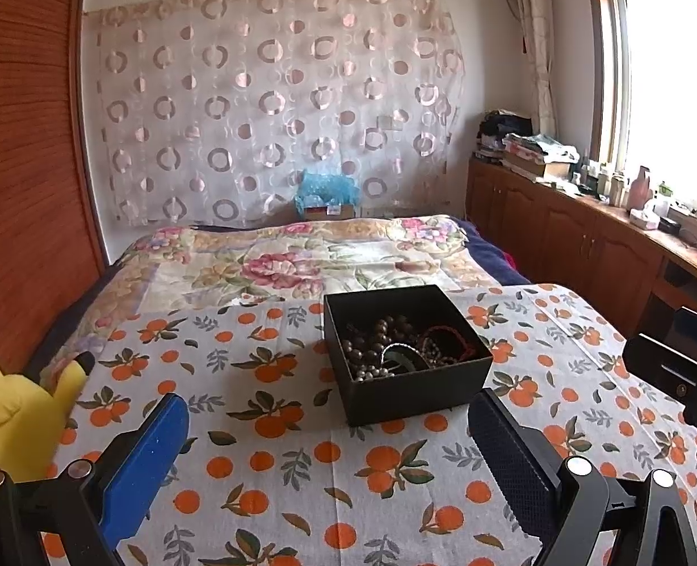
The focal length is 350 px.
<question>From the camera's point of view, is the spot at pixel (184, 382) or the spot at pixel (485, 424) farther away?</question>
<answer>spot at pixel (184, 382)</answer>
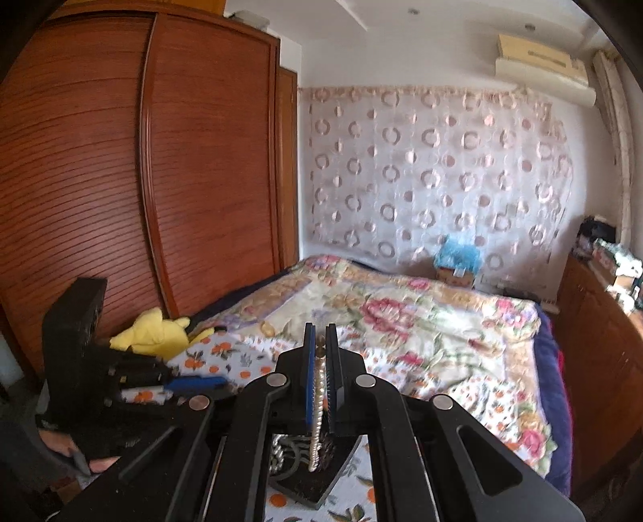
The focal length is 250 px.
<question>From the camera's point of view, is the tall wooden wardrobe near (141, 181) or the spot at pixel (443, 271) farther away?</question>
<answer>spot at pixel (443, 271)</answer>
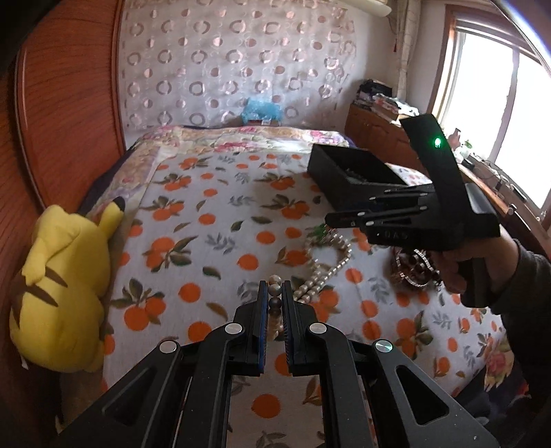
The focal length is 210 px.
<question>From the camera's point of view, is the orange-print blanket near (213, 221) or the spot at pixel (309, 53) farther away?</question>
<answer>spot at pixel (309, 53)</answer>
